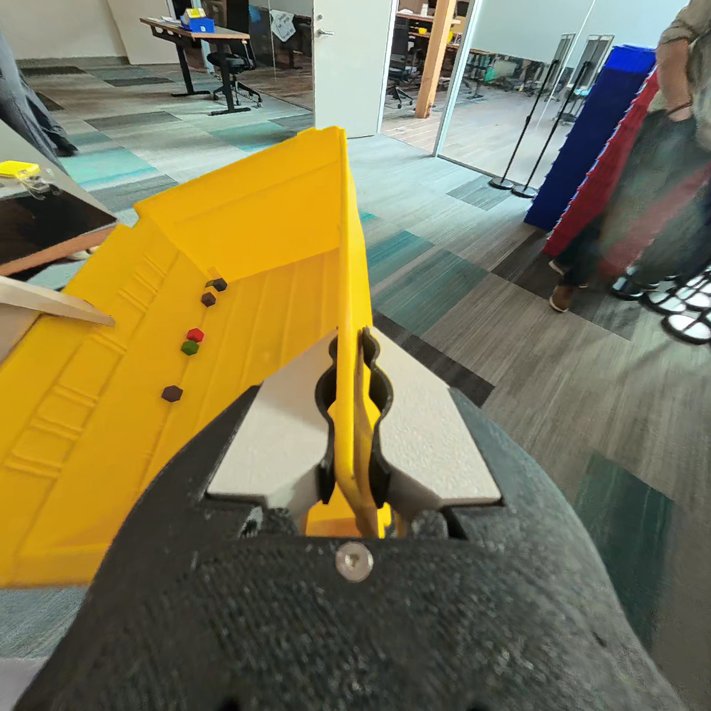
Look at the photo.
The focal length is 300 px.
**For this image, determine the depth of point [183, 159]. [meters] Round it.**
About 2.91 m

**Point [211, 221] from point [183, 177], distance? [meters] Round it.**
About 3.11 m

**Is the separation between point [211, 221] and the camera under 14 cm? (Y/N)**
N

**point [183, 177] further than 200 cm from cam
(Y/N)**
Y

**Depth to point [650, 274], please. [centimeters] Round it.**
About 217 cm

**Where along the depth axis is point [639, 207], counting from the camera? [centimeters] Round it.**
About 158 cm

